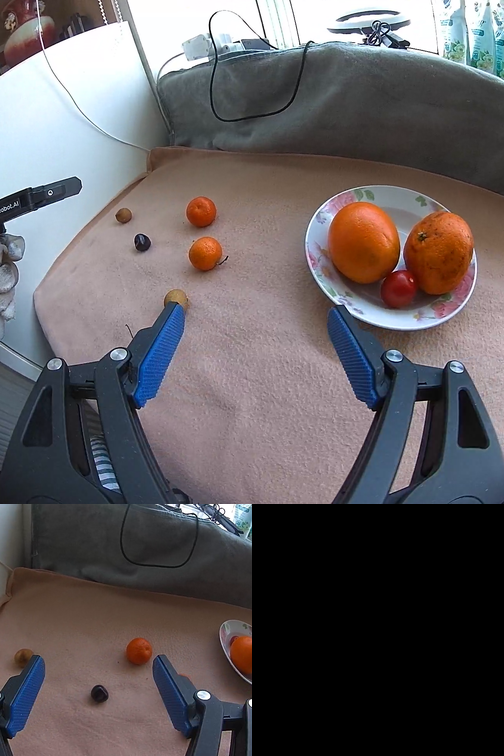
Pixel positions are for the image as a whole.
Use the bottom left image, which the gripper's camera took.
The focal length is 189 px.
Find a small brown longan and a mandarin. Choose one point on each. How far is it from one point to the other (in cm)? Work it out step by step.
Small brown longan: pixel (24, 657), depth ≈ 24.2 cm
Mandarin: pixel (139, 650), depth ≈ 27.0 cm
Difference across the image ≈ 16.3 cm
Depth difference = 27.0 - 24.2 = 2.8 cm
Distance = √(difference across the image² + depth difference²) = √(16.3² + 2.8²) = 16.5 cm
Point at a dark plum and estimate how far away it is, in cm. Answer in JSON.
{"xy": [99, 693], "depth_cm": 22.0}
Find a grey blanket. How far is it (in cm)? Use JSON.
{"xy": [163, 551], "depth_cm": 35.8}
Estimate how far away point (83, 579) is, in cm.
41.0
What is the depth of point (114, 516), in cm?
33.1
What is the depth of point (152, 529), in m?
0.328
